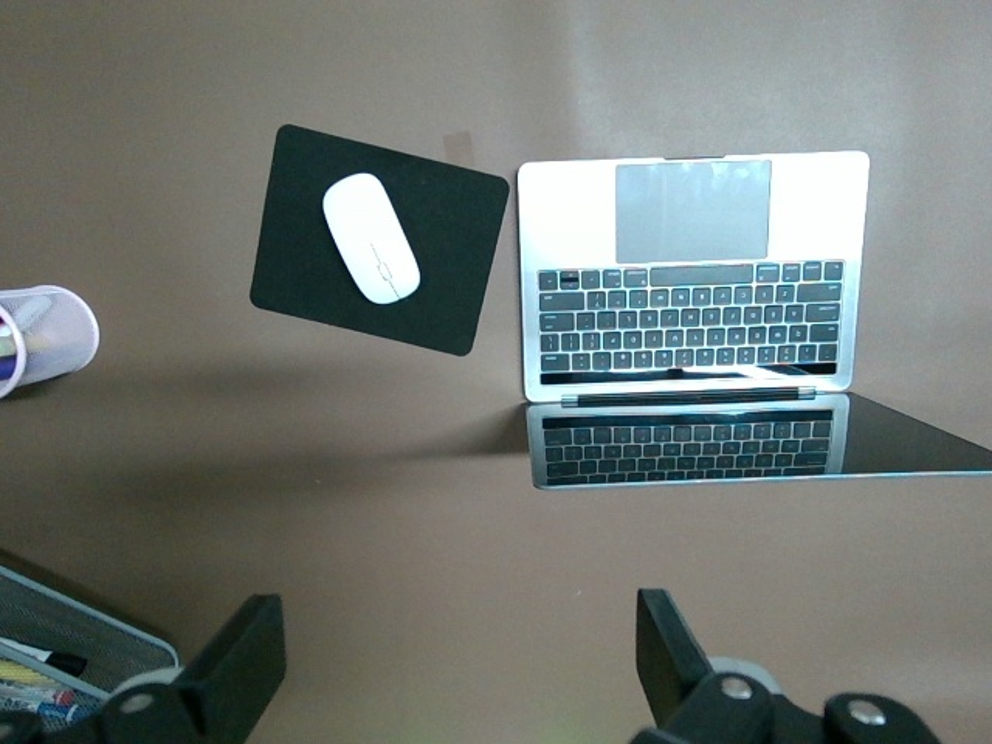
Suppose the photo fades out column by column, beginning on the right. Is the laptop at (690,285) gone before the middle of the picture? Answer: yes
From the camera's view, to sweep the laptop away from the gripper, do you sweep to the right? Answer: yes
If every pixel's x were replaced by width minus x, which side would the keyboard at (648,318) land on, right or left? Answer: left
